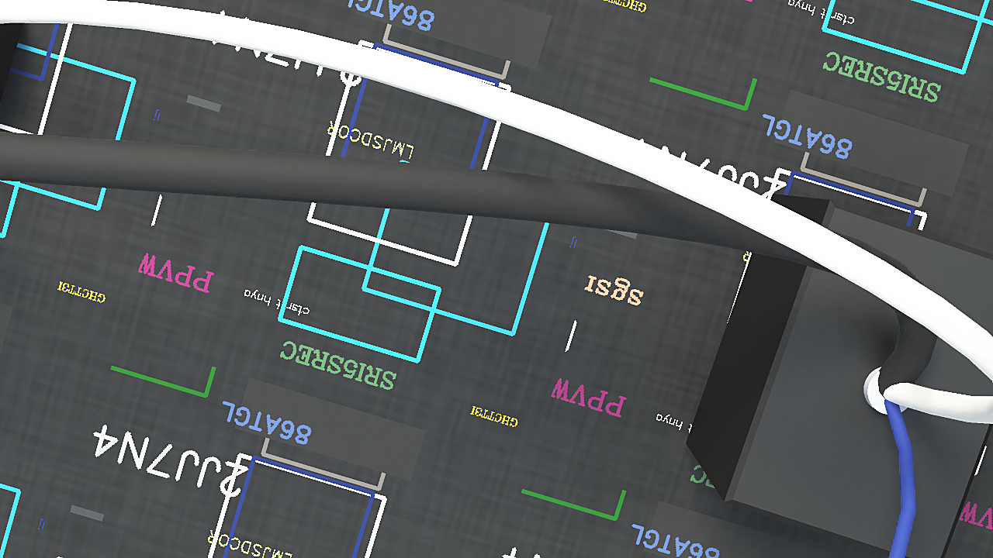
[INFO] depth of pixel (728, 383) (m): 0.517
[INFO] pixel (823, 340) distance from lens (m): 0.456
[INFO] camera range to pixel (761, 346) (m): 0.483
